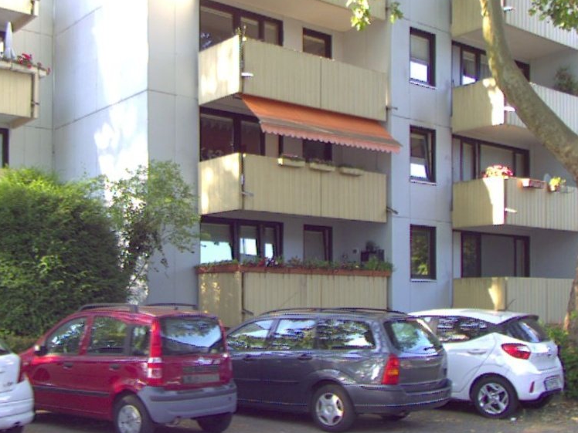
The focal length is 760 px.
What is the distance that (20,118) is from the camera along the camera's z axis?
865 inches

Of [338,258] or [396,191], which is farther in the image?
[396,191]

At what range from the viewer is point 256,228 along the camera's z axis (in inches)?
845

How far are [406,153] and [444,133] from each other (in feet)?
7.61

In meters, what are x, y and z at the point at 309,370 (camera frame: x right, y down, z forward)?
(0.26, 1.92, 9.92)

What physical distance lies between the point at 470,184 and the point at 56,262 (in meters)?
13.7

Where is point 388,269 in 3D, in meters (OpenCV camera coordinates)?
(2.72, 1.48, 22.12)

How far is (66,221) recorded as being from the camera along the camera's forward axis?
14166 millimetres

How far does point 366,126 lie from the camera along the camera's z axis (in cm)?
2152

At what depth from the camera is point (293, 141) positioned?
880 inches

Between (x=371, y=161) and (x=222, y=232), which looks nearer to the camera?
(x=222, y=232)

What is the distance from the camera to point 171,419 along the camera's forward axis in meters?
9.35

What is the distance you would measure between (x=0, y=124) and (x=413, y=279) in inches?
504

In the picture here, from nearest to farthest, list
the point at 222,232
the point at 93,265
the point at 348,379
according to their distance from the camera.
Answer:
the point at 348,379 → the point at 93,265 → the point at 222,232

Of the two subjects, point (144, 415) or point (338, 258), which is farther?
point (338, 258)

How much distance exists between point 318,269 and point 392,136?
4309 millimetres

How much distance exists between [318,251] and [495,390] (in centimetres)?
1213

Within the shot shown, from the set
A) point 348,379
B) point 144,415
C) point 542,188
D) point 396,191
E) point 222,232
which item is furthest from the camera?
point 542,188

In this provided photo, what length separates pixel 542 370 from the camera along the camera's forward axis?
1157 centimetres

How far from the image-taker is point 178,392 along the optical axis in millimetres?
8271

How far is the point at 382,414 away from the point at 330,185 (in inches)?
430

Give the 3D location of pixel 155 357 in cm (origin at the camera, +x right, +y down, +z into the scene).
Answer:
(-148, 151, 830)

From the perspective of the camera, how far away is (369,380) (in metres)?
9.39
